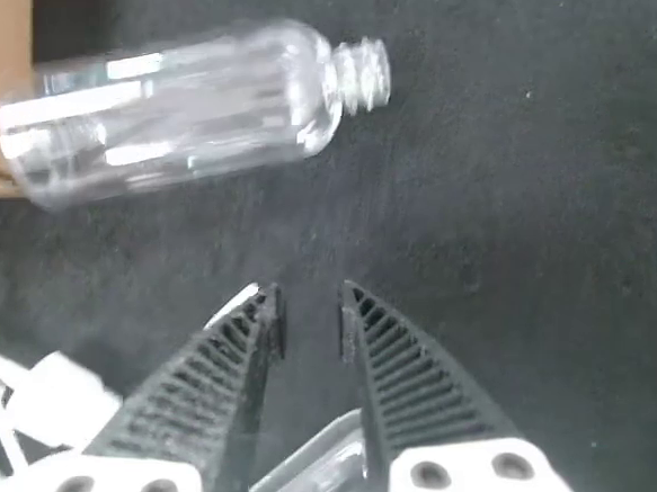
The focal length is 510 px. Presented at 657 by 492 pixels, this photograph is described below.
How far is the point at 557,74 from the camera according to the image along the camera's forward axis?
184 millimetres

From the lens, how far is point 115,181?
0.150m

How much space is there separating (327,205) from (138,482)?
117 mm

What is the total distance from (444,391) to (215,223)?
10.8 centimetres

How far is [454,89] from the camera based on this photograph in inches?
7.22

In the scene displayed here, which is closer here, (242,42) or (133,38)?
(242,42)

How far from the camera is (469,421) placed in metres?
0.089

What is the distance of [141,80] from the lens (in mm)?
142

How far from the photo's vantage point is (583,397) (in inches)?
6.75

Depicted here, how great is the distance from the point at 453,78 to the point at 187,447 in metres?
0.153

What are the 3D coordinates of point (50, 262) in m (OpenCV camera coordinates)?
(-0.096, 0.006, 0.178)

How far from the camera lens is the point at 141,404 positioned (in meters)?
0.093

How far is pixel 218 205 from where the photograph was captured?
179 millimetres

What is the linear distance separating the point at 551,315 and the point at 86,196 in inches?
6.05

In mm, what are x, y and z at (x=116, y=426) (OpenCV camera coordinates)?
(-36, 31, 88)

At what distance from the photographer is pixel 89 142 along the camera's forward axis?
0.143 m

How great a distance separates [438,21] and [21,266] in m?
0.172

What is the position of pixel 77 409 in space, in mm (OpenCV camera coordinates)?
(-77, 50, 160)

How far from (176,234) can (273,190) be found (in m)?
0.037
